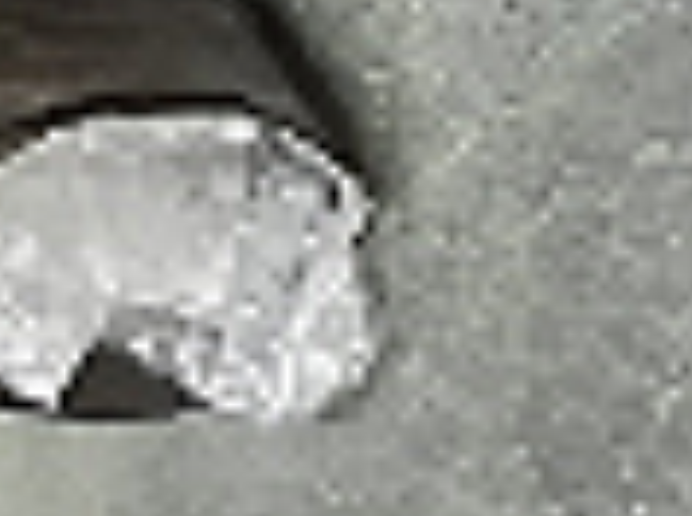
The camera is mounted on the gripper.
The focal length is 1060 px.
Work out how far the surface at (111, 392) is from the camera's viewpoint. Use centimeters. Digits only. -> 56.6
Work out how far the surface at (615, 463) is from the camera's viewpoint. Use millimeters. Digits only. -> 454
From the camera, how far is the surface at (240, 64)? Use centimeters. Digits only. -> 43.7
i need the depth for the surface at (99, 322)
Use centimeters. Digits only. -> 49.2
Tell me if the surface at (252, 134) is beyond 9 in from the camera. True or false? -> true
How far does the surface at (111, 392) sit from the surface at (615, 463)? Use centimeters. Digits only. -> 26.2
